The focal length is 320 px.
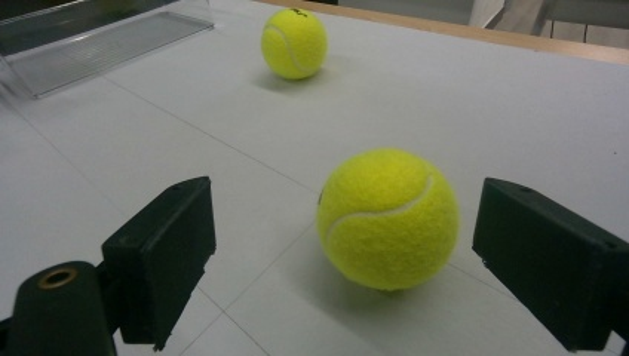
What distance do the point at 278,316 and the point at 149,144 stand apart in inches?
7.79

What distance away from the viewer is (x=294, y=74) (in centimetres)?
32.0

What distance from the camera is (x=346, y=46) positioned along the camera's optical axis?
0.392 metres

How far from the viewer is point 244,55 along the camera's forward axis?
39.9cm

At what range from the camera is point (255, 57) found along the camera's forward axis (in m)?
0.394

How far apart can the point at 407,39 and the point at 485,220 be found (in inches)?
14.08

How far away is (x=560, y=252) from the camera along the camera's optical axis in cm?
6.9

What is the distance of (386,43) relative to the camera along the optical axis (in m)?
0.389

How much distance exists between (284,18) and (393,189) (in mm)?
238

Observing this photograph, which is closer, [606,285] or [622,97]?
[606,285]

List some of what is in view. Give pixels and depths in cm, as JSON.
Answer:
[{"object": "desk", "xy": [521, 111], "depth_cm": 26.8}]

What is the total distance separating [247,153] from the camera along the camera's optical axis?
25.9cm

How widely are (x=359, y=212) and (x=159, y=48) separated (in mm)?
431

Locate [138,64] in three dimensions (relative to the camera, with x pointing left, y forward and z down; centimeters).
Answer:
(22.1, 40.5, -14.3)

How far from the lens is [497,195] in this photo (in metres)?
0.087

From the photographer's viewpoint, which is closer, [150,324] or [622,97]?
[150,324]

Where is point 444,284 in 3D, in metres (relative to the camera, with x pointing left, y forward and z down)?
(-0.068, 0.167, 0.055)

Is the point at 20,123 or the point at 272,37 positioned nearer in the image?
the point at 272,37
